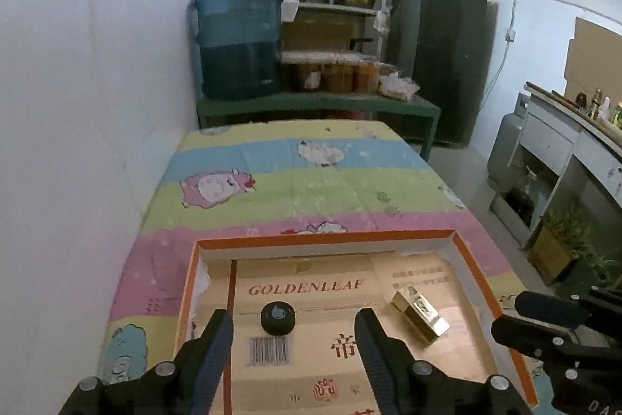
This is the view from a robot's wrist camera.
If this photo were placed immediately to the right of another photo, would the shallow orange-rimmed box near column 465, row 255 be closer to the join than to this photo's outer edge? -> no
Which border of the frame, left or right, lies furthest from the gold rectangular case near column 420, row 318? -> left
